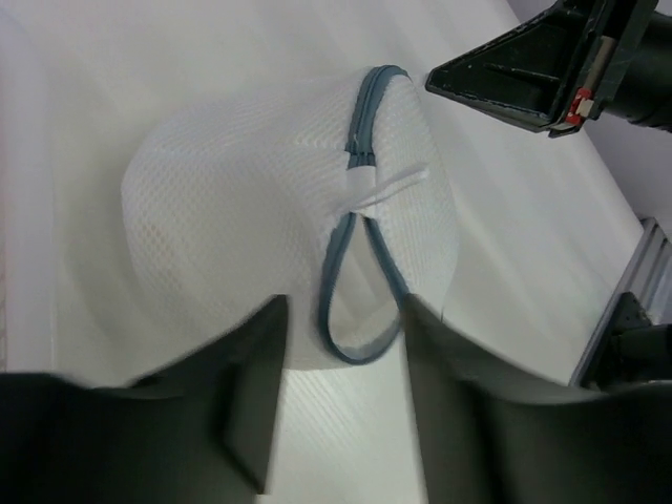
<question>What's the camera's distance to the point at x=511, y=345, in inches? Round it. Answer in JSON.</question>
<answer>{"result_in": 16}</answer>
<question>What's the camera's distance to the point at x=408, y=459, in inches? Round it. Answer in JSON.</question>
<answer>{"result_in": 12}</answer>
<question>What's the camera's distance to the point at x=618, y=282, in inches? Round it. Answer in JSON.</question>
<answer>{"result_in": 22}</answer>
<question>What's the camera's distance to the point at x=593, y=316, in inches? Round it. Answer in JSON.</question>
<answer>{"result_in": 20}</answer>
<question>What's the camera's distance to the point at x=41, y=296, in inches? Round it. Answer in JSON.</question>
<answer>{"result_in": 5}</answer>
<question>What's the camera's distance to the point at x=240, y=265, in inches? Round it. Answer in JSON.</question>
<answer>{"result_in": 6}</answer>
